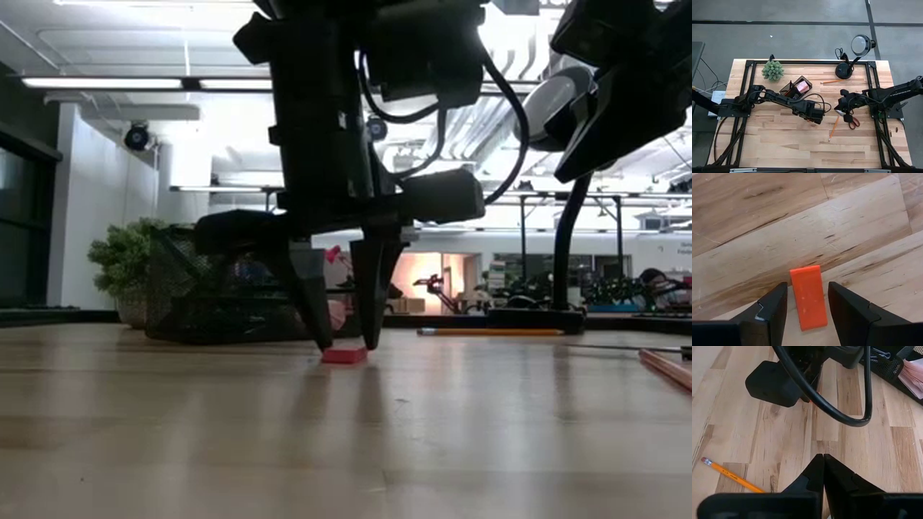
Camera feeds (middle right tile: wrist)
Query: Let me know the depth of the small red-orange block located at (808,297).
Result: Roughly 113 mm
